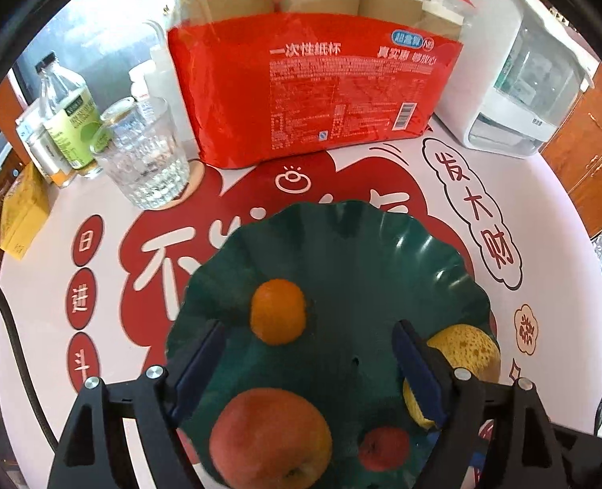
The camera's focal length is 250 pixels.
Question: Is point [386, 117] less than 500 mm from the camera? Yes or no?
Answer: Yes.

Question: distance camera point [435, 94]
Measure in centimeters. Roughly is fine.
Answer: 21

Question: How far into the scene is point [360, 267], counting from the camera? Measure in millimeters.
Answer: 178

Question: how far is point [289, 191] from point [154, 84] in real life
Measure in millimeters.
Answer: 194

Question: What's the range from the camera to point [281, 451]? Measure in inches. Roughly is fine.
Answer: 3

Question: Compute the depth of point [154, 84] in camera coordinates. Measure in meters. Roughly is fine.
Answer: 0.18

